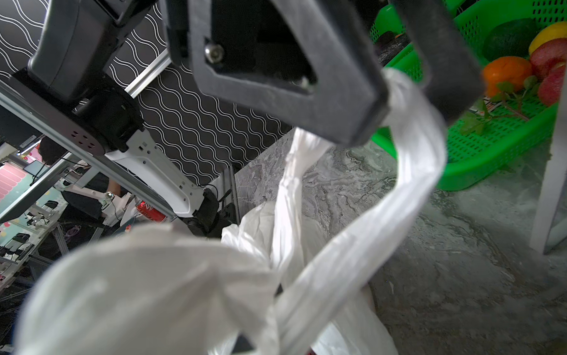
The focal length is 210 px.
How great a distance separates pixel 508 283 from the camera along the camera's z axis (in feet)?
0.89

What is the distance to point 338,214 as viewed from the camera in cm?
43.8

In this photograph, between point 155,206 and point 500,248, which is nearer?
point 500,248

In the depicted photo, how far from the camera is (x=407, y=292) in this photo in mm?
311

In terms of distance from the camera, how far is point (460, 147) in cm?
38.0

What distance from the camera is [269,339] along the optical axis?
2.60 inches

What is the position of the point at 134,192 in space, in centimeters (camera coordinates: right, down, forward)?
(-51.4, 4.8, 69.0)

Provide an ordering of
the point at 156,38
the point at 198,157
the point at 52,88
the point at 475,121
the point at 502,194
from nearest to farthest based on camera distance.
1. the point at 52,88
2. the point at 502,194
3. the point at 475,121
4. the point at 156,38
5. the point at 198,157

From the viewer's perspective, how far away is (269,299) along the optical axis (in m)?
0.08

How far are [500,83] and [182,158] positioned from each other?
2.622ft

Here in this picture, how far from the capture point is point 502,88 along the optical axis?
36.6 centimetres

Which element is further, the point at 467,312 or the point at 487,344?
the point at 467,312

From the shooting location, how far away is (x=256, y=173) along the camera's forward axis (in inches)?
27.01

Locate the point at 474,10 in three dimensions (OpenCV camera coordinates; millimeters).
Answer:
(362, -298, 423)

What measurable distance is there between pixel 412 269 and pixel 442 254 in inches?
1.70

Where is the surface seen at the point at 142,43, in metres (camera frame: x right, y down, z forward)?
(-0.377, -0.336, 0.521)

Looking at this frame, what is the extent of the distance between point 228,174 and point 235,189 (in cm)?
10.4

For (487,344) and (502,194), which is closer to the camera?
(487,344)

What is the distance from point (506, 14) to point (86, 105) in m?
0.73

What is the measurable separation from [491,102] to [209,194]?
0.58 meters

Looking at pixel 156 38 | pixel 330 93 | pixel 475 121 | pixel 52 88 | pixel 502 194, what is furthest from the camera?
pixel 156 38

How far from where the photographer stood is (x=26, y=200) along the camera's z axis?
0.67 m
